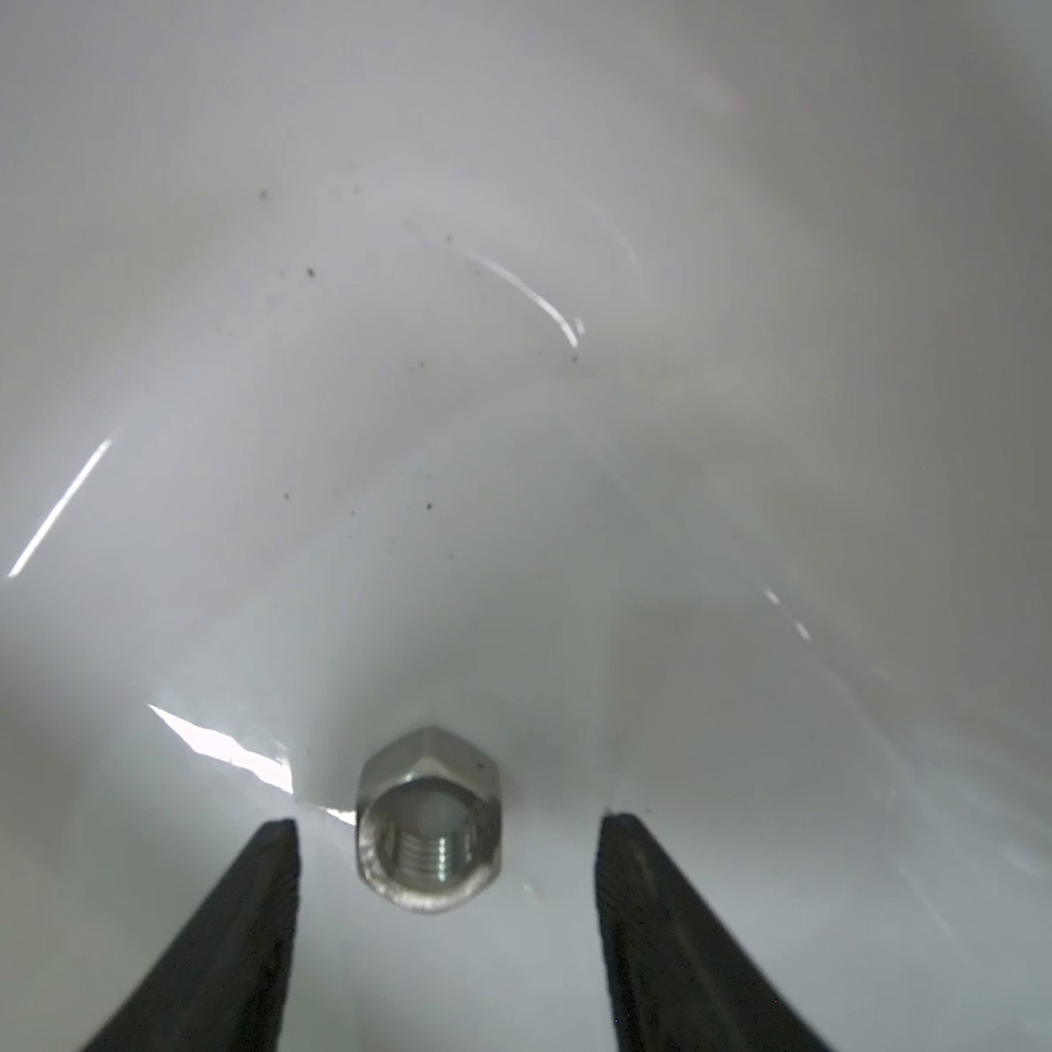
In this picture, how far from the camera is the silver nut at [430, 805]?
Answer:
I'd estimate 4.0 inches.
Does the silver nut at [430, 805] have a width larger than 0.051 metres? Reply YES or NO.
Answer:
NO
